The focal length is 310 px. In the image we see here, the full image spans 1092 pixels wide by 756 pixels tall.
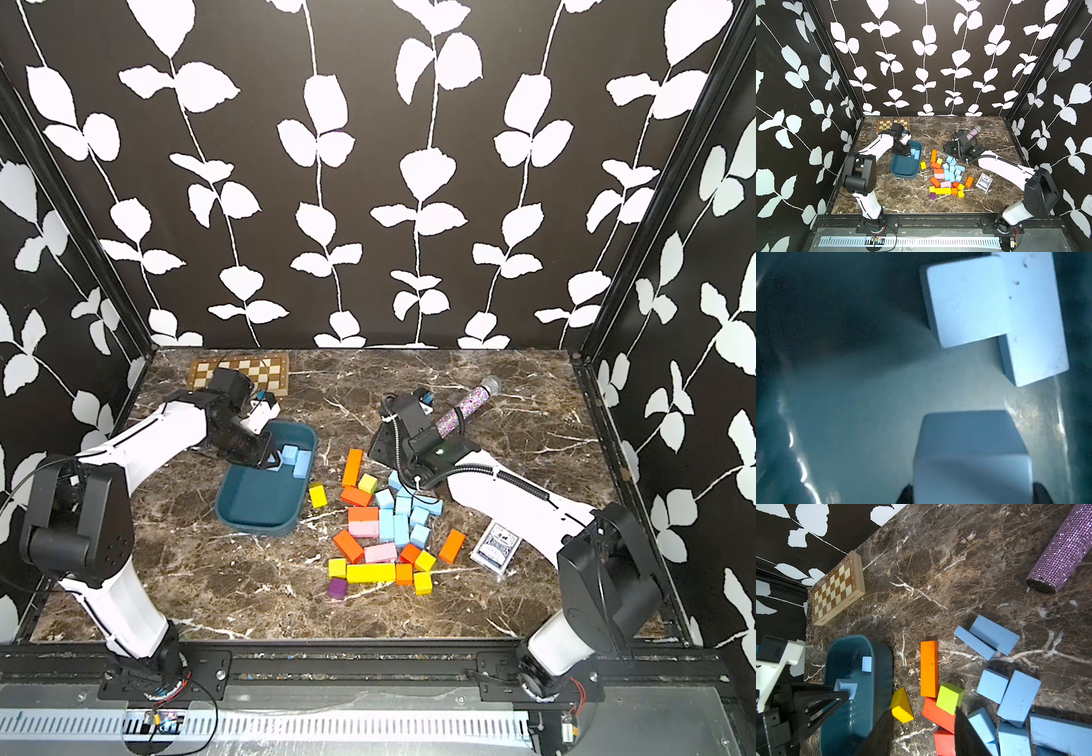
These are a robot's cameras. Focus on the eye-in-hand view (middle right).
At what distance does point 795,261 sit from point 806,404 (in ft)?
0.19

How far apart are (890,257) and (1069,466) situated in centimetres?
14.2

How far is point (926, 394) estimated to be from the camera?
0.15m

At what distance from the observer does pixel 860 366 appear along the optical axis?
0.483 ft

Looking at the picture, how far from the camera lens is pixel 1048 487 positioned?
0.18 m

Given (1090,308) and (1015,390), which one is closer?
(1090,308)

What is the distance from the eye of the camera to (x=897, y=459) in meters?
0.16

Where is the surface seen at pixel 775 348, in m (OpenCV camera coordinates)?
(-0.062, -0.013, 0.142)

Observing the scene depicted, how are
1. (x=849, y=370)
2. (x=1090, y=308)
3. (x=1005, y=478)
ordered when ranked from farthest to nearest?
(x=849, y=370) > (x=1090, y=308) > (x=1005, y=478)

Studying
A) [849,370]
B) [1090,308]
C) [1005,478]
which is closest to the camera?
[1005,478]

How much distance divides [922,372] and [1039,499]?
79 millimetres

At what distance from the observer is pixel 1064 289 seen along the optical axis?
135 millimetres

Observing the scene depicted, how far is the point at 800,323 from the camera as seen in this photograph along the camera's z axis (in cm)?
13.9

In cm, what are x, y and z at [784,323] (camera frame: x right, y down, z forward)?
(-5.8, -2.3, 13.9)

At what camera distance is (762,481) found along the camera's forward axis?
149 millimetres

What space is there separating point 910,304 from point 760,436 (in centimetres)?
8.1

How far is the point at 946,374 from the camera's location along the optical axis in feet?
0.50

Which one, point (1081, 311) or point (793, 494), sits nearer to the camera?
point (1081, 311)

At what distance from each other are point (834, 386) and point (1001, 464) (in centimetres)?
9.1

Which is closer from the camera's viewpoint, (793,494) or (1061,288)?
(1061,288)

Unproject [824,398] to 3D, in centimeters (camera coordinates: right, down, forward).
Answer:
(-4.3, 0.7, 15.1)

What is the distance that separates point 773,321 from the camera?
0.14 m

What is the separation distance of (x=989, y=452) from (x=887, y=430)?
82 mm
